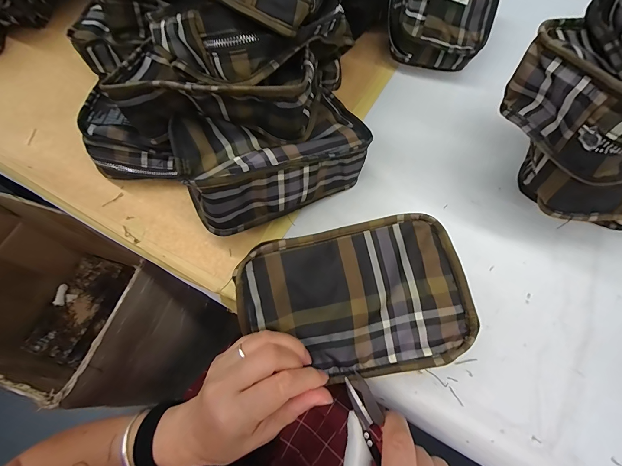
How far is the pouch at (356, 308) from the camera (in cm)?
25.2
